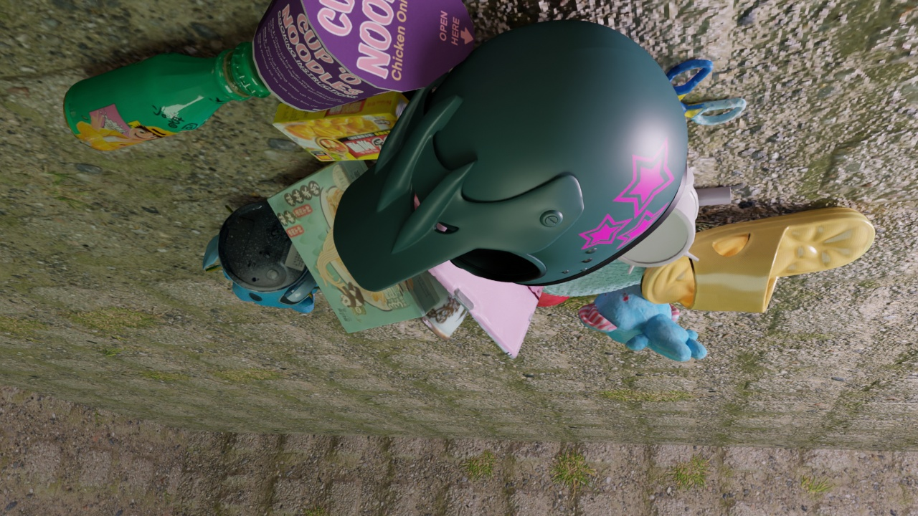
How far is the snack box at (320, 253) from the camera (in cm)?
76.2
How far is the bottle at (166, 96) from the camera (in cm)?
58.0
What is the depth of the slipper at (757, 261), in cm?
75.4
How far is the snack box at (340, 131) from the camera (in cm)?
62.3
